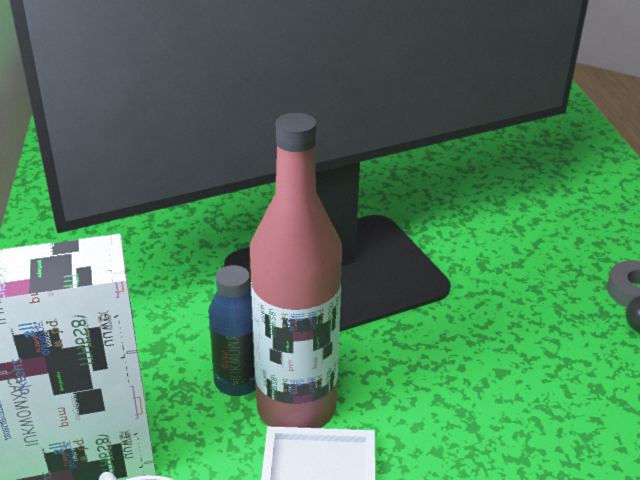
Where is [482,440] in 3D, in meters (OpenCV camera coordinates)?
(0.148, 0.183, 0.787)

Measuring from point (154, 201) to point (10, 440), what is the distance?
0.25 metres

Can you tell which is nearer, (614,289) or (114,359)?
(114,359)

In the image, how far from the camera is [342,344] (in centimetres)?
88.8

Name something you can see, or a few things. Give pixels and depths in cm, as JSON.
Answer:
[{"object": "bottle", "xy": [232, 332], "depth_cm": 77.9}]

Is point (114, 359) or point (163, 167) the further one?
point (163, 167)

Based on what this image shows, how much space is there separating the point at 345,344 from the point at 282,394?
0.14m

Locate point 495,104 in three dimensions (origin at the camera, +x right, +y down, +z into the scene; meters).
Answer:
(0.189, -0.146, 0.932)

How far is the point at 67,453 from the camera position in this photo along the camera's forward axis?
0.71 meters

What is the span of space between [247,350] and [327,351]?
0.09m

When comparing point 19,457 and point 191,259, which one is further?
point 191,259

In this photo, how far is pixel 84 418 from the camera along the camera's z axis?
0.69 metres

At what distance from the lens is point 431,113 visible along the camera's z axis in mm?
899

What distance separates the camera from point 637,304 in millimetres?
890

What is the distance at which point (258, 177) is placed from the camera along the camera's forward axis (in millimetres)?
848

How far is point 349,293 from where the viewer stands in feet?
3.08

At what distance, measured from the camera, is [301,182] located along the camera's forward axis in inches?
25.88

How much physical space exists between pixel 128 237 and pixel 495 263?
0.43 metres
